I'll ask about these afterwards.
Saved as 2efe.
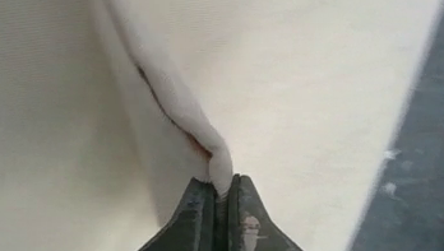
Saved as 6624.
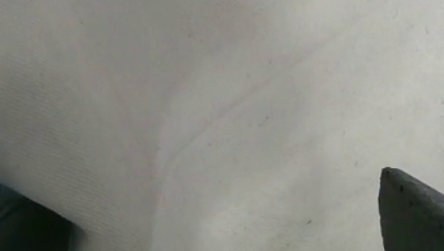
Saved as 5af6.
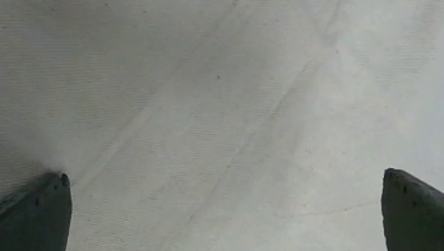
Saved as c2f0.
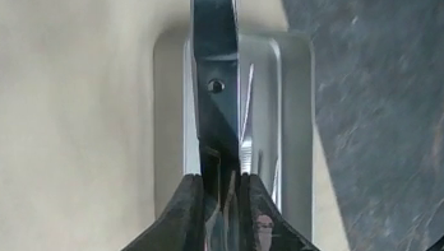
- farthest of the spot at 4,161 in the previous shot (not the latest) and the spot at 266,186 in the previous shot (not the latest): the spot at 266,186 in the previous shot (not the latest)
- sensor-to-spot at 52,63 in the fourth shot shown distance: 10.0 inches
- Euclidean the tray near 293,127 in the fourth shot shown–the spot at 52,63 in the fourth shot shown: 5.8 inches
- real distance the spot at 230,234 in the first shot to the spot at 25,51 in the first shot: 3.8 inches
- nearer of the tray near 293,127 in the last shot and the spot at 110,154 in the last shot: the spot at 110,154 in the last shot
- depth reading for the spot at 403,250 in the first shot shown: 14.5 inches
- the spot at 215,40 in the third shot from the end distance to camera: 6.3 inches
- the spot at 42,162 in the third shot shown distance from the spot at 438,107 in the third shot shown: 7.0 inches
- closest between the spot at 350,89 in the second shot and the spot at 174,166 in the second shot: the spot at 174,166 in the second shot
